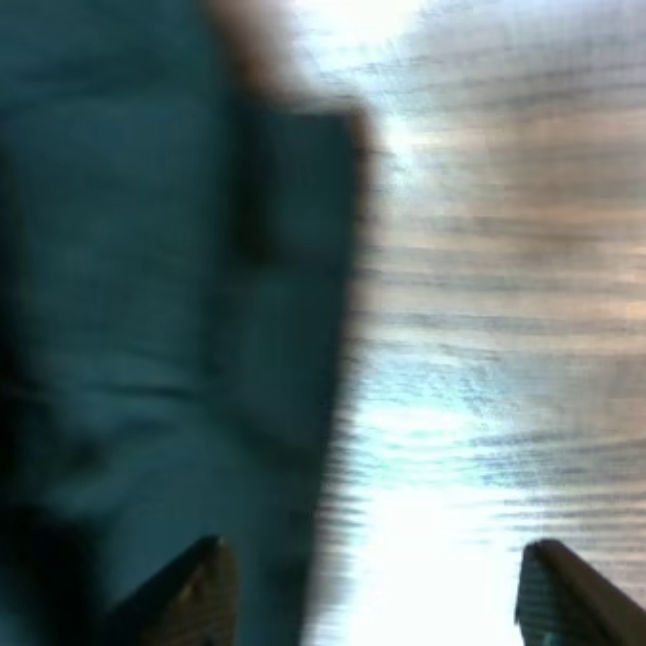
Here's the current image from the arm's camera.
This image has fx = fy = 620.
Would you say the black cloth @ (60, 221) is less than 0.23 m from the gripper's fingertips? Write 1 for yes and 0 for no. 1
